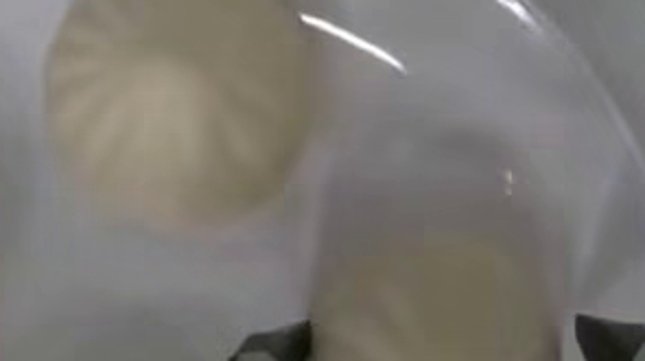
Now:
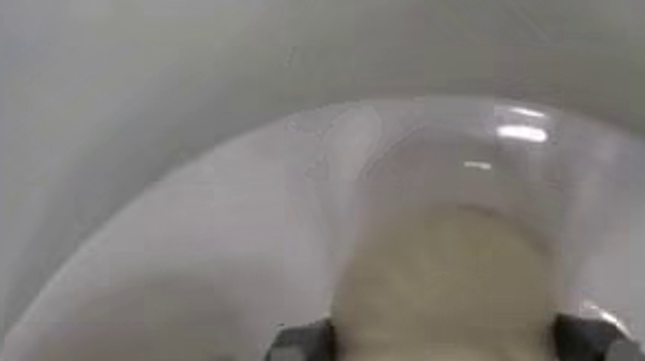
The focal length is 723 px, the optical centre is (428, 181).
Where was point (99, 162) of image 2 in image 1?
out of view
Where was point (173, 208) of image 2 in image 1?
out of view
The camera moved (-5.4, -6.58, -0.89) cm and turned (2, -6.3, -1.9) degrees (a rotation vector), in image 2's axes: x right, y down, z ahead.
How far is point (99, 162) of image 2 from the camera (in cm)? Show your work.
In image 1: out of view, so can't triangulate
Estimated depth ≈ 26.1 cm
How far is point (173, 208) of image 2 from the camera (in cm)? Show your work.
In image 1: out of view, so can't triangulate
Estimated depth ≈ 23.4 cm
